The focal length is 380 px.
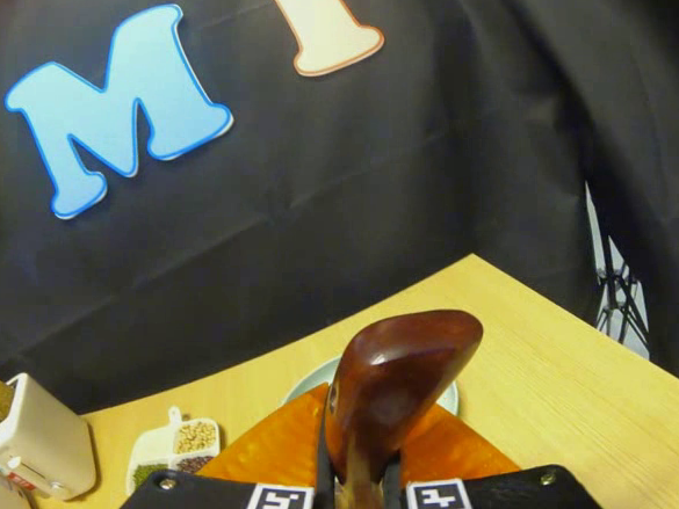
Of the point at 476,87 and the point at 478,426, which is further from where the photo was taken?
the point at 476,87

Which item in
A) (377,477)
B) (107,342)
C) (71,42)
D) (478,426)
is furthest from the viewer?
(107,342)

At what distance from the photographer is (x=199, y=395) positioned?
19.78 inches

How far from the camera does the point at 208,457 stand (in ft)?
1.21

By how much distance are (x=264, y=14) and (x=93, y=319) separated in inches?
26.34

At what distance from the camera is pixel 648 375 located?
252 mm

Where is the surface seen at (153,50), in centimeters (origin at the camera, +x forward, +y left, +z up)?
(47.0, 31.1, 37.0)

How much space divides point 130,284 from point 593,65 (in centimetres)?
86.2

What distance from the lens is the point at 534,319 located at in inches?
15.63

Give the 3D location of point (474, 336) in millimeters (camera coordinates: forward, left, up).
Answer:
(75, -29, -21)

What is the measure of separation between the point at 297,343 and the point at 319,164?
322 millimetres

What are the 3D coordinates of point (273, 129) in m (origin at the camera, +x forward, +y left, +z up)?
(0.561, 0.108, 0.226)

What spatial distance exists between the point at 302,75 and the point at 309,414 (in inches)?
22.82

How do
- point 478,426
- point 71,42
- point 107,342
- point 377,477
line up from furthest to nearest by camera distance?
point 107,342
point 71,42
point 478,426
point 377,477

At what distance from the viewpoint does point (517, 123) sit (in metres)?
0.56

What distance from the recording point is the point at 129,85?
47.8cm

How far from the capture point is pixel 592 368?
0.978 feet

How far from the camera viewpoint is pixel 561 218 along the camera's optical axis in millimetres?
602

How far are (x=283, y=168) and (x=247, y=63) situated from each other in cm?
21.2

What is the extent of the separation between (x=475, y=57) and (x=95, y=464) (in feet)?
3.25

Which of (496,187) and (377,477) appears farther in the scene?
(496,187)

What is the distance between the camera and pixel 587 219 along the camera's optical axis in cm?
60.8

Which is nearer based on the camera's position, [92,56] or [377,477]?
[377,477]
